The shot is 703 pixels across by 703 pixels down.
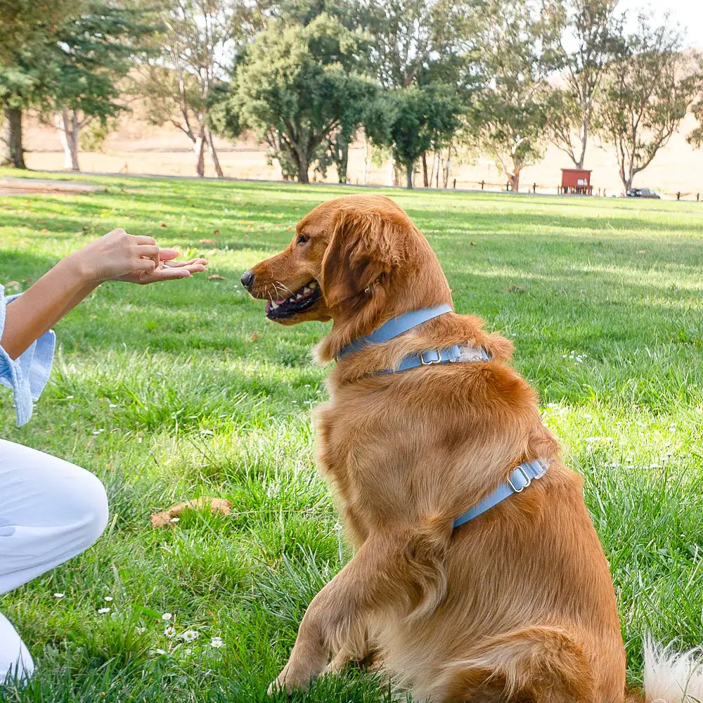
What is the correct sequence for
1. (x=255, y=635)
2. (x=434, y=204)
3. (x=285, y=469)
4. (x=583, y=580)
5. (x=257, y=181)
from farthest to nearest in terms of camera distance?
1. (x=257, y=181)
2. (x=434, y=204)
3. (x=285, y=469)
4. (x=255, y=635)
5. (x=583, y=580)

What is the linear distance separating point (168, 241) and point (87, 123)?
54042 millimetres

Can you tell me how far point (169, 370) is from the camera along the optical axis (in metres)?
4.91

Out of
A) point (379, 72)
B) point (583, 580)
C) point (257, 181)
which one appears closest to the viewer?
point (583, 580)

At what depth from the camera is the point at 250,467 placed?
3.74 metres

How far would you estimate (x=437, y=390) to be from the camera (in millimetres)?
2369

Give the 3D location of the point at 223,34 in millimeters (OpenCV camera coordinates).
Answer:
(-9854, -24458, 54469)

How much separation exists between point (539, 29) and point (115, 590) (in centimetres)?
6938

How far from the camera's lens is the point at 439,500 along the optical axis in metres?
2.27

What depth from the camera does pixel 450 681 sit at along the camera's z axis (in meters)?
2.21

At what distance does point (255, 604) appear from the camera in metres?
2.81

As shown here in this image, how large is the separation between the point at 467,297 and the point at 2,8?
13507mm

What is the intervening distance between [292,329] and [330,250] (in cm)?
418

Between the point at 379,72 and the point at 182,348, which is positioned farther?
the point at 379,72

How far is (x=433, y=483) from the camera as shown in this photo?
228 centimetres

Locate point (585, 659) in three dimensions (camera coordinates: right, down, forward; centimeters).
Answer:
(67, 89, 204)

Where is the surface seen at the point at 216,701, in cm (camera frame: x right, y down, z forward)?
(-42, 110, 221)

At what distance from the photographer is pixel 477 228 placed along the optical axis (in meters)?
18.1

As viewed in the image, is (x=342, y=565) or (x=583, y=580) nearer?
(x=583, y=580)

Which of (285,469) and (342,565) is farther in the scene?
(285,469)

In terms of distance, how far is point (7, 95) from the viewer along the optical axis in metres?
36.3

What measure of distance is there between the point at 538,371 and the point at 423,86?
5603cm

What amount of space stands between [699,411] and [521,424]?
258cm
